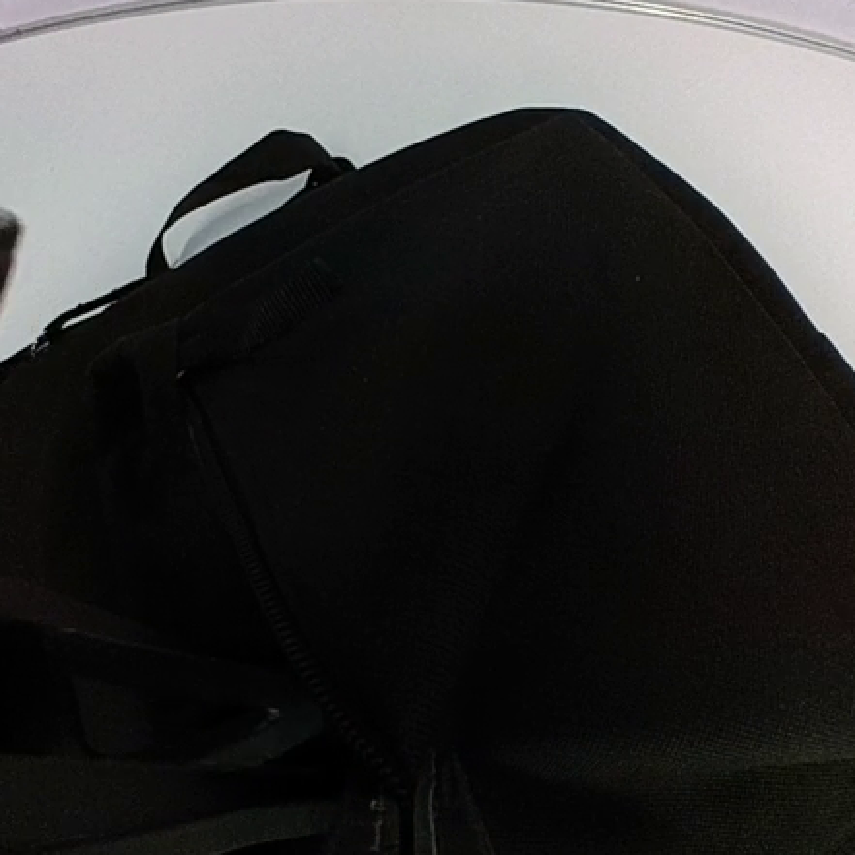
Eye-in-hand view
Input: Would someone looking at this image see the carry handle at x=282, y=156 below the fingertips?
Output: No.
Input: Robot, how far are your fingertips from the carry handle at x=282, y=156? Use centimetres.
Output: The distance from the fingertips to the carry handle at x=282, y=156 is 27.4 centimetres.
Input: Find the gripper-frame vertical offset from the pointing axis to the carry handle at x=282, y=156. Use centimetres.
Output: In the tool frame, the vertical correction needed to align with the carry handle at x=282, y=156 is 7.7 centimetres up.
